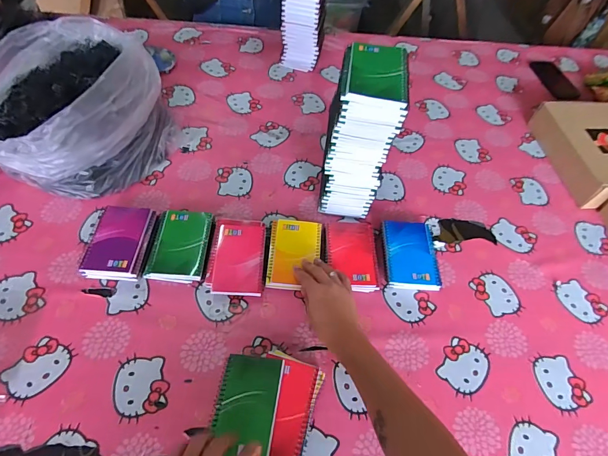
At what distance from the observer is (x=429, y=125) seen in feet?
3.020

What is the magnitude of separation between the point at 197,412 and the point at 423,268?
0.429m

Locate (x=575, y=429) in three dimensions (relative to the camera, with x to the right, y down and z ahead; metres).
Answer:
(0.405, 0.301, 0.545)

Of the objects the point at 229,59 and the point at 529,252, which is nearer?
the point at 529,252

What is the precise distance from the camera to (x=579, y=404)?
0.565 meters

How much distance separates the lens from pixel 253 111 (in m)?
0.896

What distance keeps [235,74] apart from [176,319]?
2.247 ft

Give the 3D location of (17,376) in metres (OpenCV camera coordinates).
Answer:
(-0.408, 0.212, 0.520)

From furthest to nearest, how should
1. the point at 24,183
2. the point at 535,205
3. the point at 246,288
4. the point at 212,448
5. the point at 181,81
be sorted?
the point at 181,81 > the point at 535,205 > the point at 24,183 > the point at 246,288 > the point at 212,448

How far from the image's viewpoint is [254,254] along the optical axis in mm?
641

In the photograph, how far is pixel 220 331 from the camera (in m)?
0.578

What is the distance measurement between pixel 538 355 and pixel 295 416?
41.8 centimetres

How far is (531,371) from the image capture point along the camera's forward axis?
0.588m

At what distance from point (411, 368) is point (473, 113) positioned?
705 millimetres

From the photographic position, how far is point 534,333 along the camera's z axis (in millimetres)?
622

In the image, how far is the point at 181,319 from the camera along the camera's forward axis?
0.583 m

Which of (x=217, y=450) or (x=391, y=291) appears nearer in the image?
(x=217, y=450)

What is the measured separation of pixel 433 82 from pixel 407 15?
145.3cm

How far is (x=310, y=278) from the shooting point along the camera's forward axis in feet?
1.847

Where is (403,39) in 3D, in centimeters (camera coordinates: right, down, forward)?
(31.9, -60.2, 116.6)

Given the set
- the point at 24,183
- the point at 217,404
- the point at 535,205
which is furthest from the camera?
the point at 535,205

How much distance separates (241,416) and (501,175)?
738mm

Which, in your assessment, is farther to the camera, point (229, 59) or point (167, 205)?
point (229, 59)
